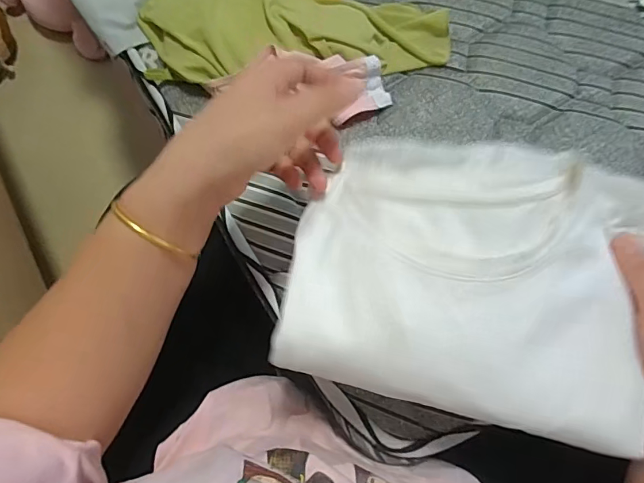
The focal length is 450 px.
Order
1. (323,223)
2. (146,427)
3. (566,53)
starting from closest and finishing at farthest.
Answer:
(323,223) → (146,427) → (566,53)

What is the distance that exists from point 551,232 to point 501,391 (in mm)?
113

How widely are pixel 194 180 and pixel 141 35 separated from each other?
0.358 metres

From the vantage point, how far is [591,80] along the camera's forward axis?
1.734ft

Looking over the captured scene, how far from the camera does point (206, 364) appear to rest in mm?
437

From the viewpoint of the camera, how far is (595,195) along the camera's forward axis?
0.345 meters

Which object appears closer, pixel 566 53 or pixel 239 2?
pixel 239 2

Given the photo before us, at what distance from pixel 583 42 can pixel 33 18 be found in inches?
46.68

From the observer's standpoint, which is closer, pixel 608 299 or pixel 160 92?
pixel 608 299

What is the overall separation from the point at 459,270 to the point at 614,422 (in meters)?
0.151

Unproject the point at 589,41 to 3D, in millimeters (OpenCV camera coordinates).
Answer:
(313, -235, 542)

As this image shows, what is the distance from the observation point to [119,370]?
30.0 cm

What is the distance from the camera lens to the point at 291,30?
47.7 centimetres

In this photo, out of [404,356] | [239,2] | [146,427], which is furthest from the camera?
[239,2]

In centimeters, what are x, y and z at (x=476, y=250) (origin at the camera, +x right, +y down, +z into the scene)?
(10.3, 0.6, 30.3)

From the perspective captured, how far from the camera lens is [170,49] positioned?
48.9 cm

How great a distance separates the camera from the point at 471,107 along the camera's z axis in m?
0.504

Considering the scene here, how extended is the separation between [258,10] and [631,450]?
507 mm

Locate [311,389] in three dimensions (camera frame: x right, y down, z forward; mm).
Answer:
(-11, 150, 453)

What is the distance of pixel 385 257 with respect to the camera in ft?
1.029

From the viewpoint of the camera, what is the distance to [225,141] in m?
0.266

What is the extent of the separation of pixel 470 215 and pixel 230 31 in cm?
32.3

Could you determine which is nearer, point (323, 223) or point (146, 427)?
point (323, 223)
